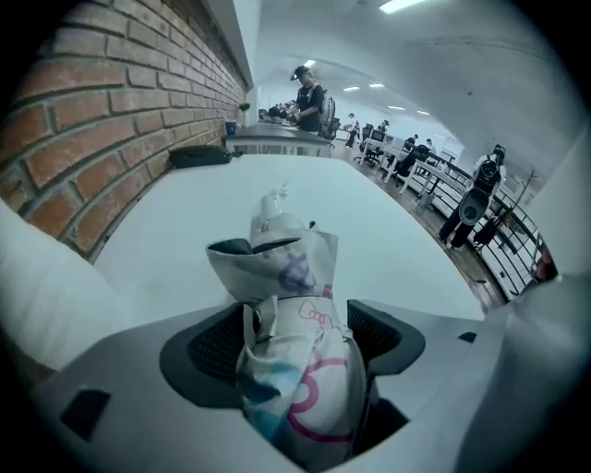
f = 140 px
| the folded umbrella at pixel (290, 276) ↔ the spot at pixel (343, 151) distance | 214.9 in |
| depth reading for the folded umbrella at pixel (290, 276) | 2.7 in |
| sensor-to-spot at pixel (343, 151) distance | 169.4 in |
